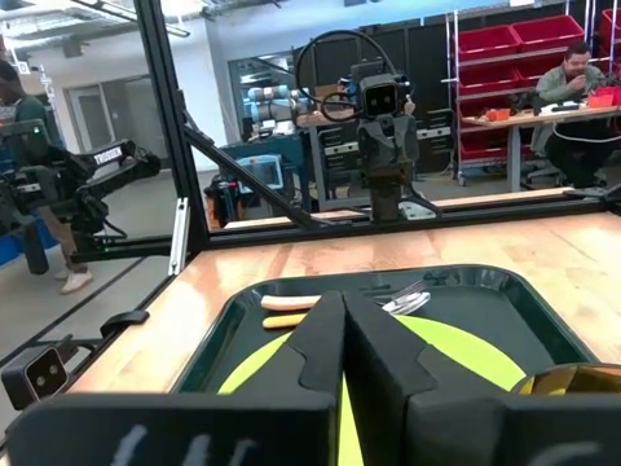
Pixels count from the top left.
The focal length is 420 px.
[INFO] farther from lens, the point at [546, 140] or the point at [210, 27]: the point at [210, 27]
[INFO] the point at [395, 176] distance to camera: 0.7 metres
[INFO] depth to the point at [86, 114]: 4.6 metres
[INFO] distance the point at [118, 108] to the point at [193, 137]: 4.5 metres
